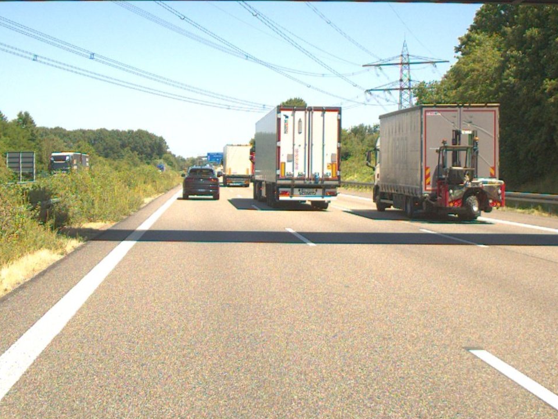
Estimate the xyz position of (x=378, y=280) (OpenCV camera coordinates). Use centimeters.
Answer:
(143, 97, 1369)

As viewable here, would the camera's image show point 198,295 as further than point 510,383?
Yes

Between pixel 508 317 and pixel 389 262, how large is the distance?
6.09 m

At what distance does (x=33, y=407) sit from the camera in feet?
20.0

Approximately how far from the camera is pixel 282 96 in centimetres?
3632

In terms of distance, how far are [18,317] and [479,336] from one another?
15.4 feet

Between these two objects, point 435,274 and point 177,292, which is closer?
point 177,292

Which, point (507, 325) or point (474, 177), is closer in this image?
point (507, 325)

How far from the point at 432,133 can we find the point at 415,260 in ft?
42.9

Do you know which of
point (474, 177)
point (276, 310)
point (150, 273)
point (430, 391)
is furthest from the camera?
point (474, 177)

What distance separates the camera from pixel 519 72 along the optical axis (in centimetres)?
5230

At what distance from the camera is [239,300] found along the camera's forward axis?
37.3ft

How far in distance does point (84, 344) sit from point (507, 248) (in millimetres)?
13521

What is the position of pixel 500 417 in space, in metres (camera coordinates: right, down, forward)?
(1.39, 1.25, 6.10)

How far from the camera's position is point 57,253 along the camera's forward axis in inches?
669

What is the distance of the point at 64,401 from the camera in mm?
6241

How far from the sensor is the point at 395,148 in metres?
34.9

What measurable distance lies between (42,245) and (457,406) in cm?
1232

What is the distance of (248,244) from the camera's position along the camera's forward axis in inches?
790

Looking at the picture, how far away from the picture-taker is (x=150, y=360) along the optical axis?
25.4 ft

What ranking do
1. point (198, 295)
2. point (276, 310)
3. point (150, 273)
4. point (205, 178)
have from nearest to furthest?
1. point (276, 310)
2. point (198, 295)
3. point (150, 273)
4. point (205, 178)

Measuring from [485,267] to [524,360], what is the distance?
8060mm

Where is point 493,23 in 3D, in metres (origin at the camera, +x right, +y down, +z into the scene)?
(16.14, -13.37, 71.30)
